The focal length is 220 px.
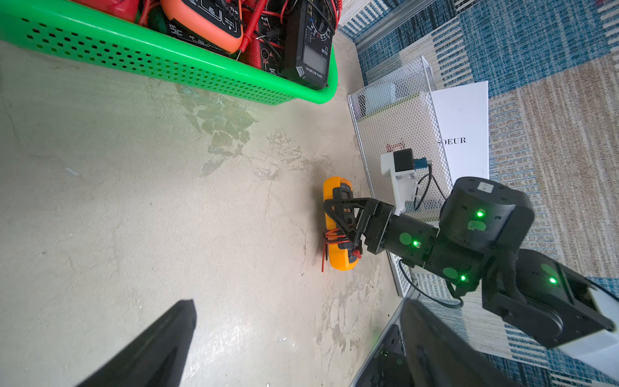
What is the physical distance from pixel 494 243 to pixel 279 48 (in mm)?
320

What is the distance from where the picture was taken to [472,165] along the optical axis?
451mm

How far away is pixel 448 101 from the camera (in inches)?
18.10

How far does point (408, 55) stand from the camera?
0.618 meters

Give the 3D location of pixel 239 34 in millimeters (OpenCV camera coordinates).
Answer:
(-61, -146, 221)

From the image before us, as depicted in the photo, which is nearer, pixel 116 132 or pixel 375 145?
pixel 116 132

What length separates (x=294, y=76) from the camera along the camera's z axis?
25.1 cm

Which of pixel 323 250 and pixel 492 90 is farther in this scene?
pixel 492 90

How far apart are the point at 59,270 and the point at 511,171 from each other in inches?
29.77

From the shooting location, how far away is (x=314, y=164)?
0.404 metres

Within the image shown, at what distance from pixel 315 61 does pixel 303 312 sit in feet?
1.058

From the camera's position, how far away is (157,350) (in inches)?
2.74

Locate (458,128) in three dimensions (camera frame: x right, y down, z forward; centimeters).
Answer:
(33.9, -11.8, 45.8)

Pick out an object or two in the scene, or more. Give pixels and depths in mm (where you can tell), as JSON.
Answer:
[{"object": "white mesh holder", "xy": [395, 127]}, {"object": "red leads", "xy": [334, 236], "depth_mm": 356}]

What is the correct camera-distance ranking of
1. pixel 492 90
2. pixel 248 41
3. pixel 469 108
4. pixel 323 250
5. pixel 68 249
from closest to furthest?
pixel 68 249, pixel 248 41, pixel 323 250, pixel 469 108, pixel 492 90

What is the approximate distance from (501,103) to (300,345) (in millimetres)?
640

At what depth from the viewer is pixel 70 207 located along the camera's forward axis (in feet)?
0.563

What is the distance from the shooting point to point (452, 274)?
26.0 centimetres
